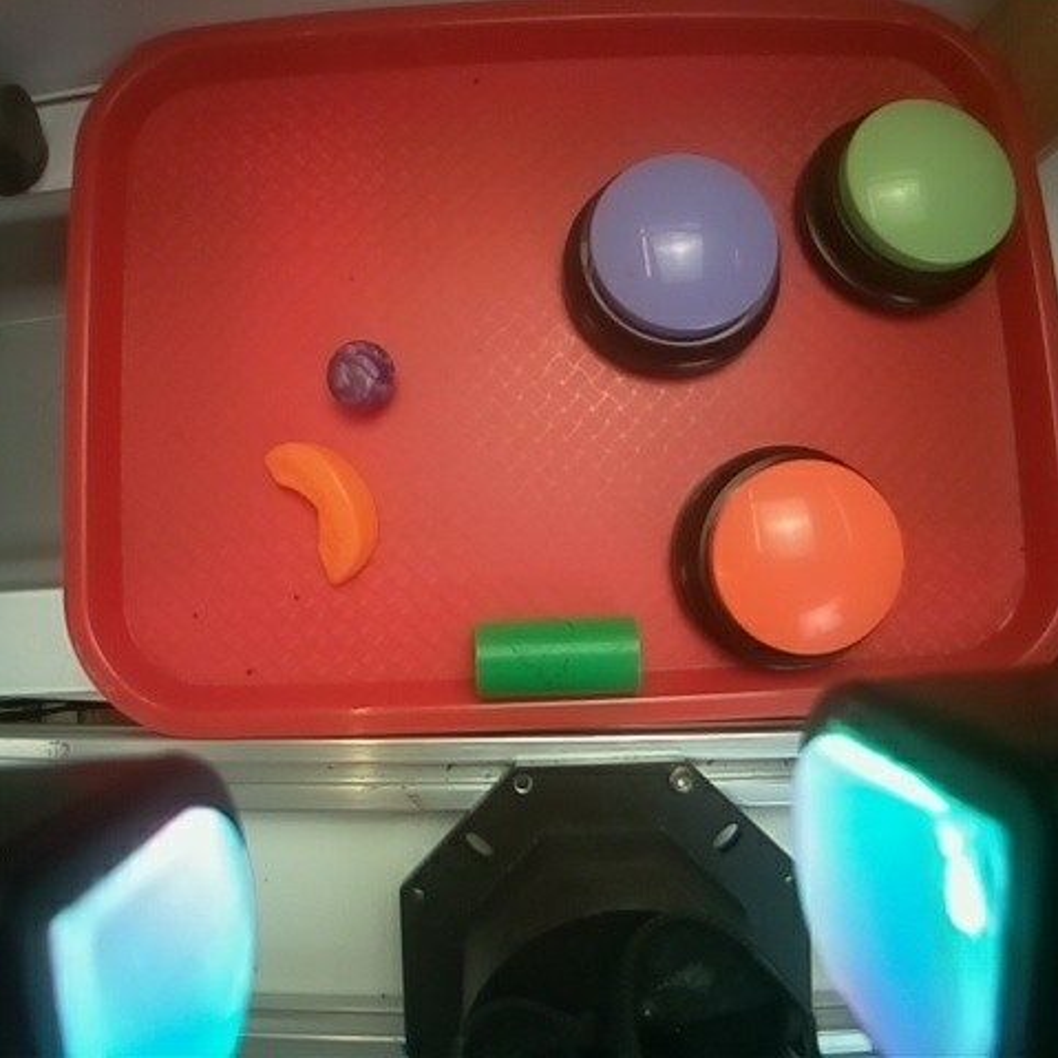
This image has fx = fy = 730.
1. Quick check: the green cylinder seen at (557, 659) wider than 2 inches?
no
2. Grasp planning: width of the purple ball seen at (365, 374)? (Unit: inches) Leave out the unit.
1.0
3. How far does the green cylinder seen at (557, 659) lie from the point of view of this shot? (Unit: inches) Leave out the unit.
10.2
4. closer one? the red tray seen at (517, 85) / the orange button seen at (807, 555)
orange button
